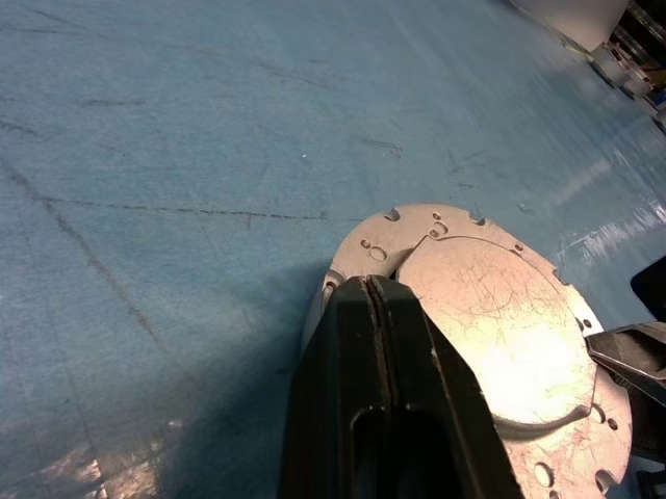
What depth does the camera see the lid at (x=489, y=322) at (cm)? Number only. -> 10.9
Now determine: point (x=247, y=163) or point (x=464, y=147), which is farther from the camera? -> point (x=464, y=147)
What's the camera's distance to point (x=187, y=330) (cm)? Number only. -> 11.1
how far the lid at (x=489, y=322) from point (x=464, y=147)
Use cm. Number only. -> 19.3
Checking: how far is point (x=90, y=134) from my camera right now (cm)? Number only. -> 12.7
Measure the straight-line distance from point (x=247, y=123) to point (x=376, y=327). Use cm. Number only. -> 12.3
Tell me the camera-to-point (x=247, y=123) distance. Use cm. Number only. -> 16.9
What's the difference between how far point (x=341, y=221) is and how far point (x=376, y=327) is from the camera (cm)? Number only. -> 9.2
